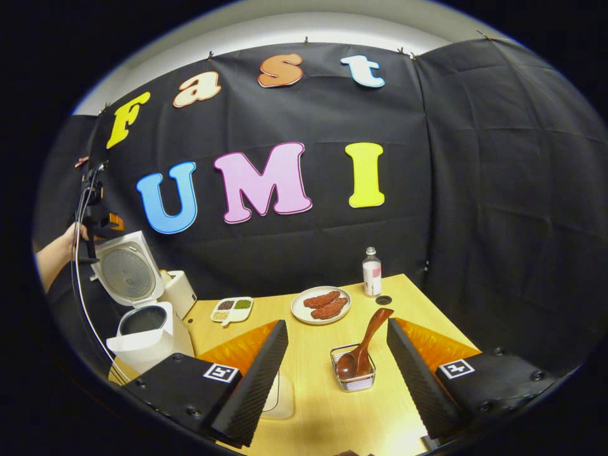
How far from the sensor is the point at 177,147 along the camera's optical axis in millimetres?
661

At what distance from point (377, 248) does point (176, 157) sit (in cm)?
98.9

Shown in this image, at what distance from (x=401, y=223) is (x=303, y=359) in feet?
2.435

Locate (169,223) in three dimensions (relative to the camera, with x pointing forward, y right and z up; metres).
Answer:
(0.727, -0.581, 0.024)

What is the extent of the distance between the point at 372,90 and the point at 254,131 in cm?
58.6

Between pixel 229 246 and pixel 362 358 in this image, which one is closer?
pixel 362 358

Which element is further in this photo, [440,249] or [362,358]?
[440,249]

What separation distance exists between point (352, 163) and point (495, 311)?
0.982 metres

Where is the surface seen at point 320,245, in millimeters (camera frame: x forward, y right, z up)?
(820, 68, -80)

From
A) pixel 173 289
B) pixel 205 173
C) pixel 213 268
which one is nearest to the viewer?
pixel 173 289

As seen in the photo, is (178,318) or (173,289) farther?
(173,289)

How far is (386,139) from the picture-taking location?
0.756 metres

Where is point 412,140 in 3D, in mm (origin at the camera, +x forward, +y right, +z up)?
(765, 487, 471)

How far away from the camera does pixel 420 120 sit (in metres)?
0.745

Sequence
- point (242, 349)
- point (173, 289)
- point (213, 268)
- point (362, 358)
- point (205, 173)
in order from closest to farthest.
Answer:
1. point (242, 349)
2. point (362, 358)
3. point (173, 289)
4. point (205, 173)
5. point (213, 268)

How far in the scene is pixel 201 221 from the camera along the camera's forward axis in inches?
29.63

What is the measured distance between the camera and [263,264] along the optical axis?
2.676 feet

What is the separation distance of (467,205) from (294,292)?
881mm

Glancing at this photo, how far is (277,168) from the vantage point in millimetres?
740

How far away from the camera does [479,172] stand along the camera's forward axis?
0.565 m

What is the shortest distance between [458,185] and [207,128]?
1103mm

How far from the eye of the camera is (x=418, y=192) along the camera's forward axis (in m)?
0.819

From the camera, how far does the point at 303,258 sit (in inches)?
32.49
